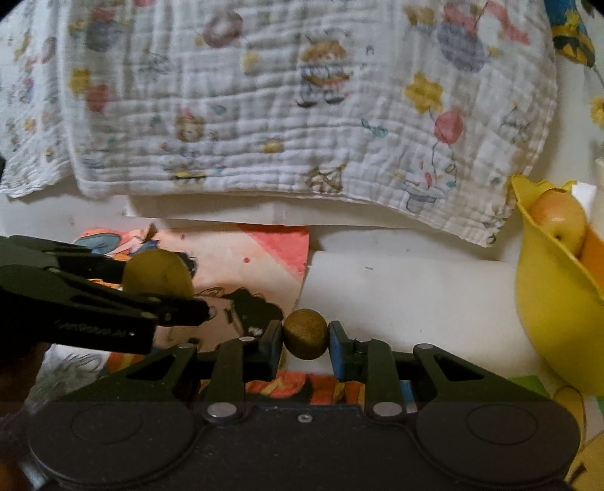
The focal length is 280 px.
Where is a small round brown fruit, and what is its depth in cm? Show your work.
Position in the image: (305, 326)
Edges: (305, 309), (305, 360)
Size in pixels = 360 - 309 = 51 px
Physical size ~ 2.6 cm
Distance from the camera = focal length * physical size / size in pixels = 280 * 2.6 / 51 = 14.3 cm
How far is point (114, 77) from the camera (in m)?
0.171
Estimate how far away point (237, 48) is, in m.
0.170
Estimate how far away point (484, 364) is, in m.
0.163
